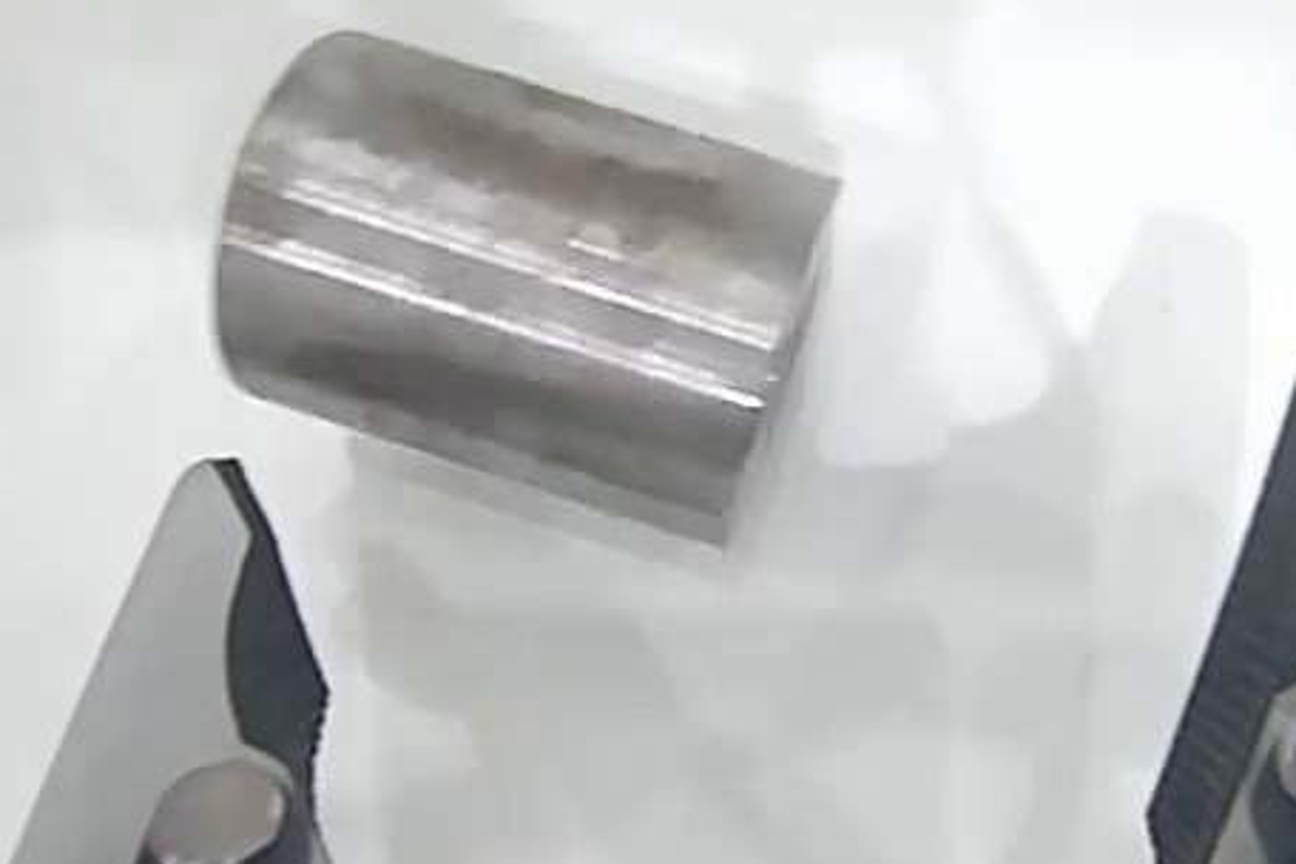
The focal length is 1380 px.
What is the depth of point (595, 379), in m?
0.121
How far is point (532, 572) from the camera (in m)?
0.162
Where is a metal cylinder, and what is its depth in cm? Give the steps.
Location: (461, 260)
Edges: (231, 189), (795, 366)
Apparent size = √((795 − 231)² + (366 − 189)²) = 591 px
Real size ≈ 5.2 cm
Distance from the camera = focal length × real size ÷ apparent size = 1380 × 5.2 ÷ 591 = 12.1 cm
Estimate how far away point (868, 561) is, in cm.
15.7
